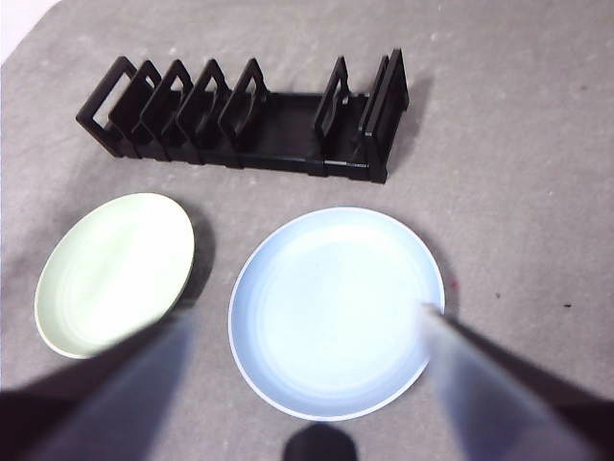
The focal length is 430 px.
lateral move to align with the blue plate at (337, 309) (cm; use signs: + is right) = 2
